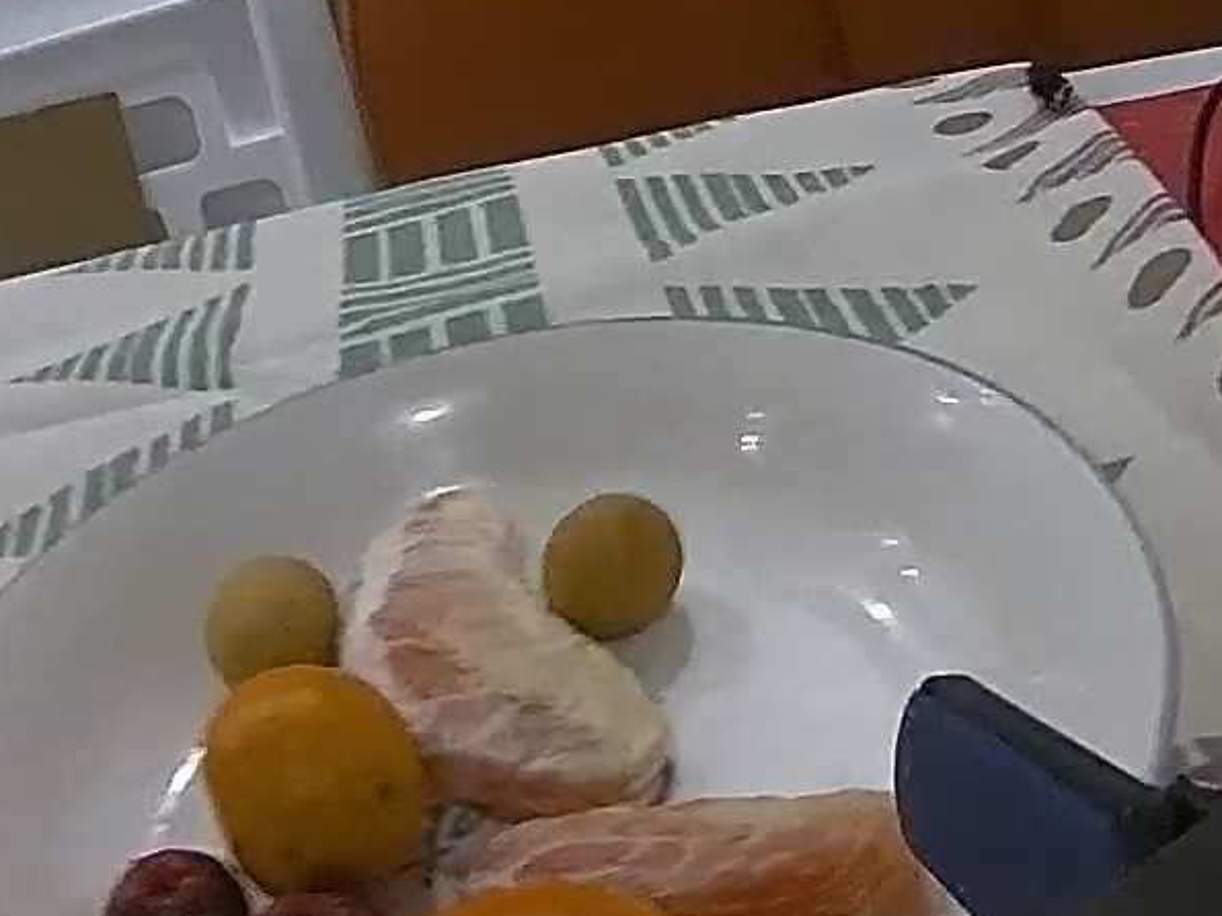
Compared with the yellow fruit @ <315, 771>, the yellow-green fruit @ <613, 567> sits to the right in the photo.
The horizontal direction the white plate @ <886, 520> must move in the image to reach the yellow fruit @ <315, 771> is left.
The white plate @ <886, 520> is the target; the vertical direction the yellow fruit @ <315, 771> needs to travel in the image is up.
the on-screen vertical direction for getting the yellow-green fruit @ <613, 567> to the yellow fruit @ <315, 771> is down
